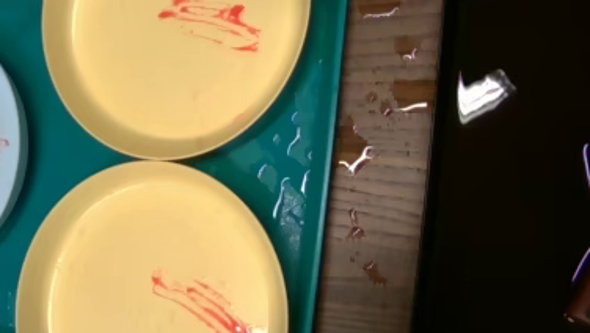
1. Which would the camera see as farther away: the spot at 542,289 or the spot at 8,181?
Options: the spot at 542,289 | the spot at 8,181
the spot at 8,181
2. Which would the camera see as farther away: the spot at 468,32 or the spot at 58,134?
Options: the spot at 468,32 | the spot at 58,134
the spot at 58,134
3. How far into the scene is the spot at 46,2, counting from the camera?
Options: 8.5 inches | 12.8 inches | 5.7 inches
12.8 inches
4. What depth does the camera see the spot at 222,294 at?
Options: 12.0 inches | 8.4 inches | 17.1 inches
12.0 inches
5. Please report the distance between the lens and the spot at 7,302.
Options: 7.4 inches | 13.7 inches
13.7 inches
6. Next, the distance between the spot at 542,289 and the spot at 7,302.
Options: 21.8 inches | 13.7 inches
13.7 inches
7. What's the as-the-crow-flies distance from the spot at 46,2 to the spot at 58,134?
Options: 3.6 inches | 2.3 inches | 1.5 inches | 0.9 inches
3.6 inches
